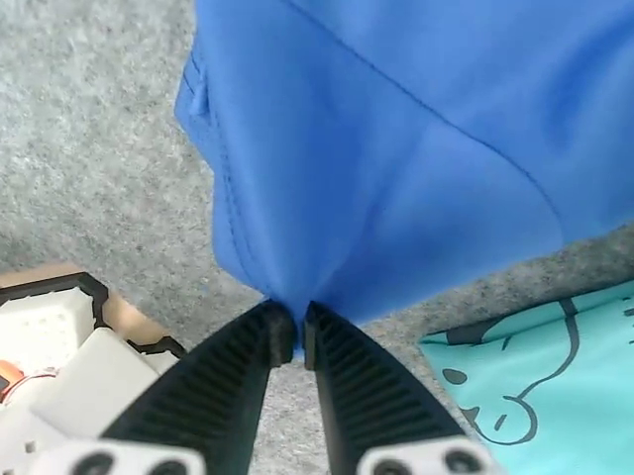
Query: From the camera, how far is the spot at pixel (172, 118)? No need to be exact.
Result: I'd estimate 17 centimeters.
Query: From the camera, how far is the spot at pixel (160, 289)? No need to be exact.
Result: I'd estimate 22 centimeters.
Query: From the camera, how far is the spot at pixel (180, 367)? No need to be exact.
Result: I'd estimate 10 centimeters.
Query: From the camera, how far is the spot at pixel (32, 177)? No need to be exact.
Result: I'd estimate 20 centimeters.
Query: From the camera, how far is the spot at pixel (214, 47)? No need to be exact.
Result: I'd estimate 12 centimeters.
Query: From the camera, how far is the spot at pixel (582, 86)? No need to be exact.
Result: I'd estimate 14 centimeters.
